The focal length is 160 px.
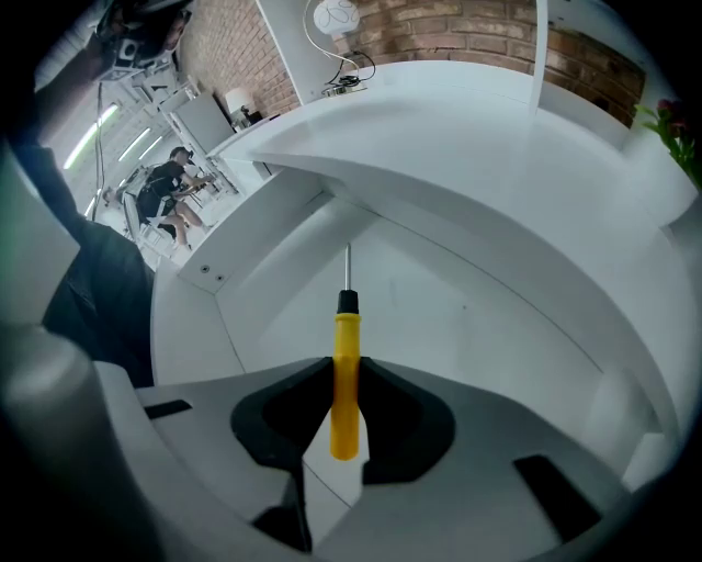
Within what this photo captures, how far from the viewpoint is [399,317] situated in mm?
162

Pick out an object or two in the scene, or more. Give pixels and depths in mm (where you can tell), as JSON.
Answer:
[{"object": "white desk", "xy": [473, 142]}, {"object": "open drawer", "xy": [484, 330], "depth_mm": 131}, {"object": "screwdriver", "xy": [346, 344], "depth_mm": 110}]

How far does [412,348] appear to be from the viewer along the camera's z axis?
14.5 cm

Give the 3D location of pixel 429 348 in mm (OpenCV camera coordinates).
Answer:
(73, 65, 141)

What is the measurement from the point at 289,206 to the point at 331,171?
0.214m

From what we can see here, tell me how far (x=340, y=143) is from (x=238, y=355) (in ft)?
0.872

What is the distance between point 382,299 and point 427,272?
0.059 meters

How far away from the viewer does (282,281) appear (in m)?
0.226

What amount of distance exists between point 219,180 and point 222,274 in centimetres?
348.1

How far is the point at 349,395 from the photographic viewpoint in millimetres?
97

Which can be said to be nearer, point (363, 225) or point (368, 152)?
point (368, 152)

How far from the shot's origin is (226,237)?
0.728ft

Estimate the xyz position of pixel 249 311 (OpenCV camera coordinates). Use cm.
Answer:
(-15.1, 4.6, 21.8)

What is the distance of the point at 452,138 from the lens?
0.075 metres

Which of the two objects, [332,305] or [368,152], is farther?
[332,305]

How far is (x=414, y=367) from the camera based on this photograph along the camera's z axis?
0.451 ft

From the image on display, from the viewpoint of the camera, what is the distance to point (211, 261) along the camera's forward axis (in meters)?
0.222

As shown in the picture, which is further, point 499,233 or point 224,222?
point 224,222
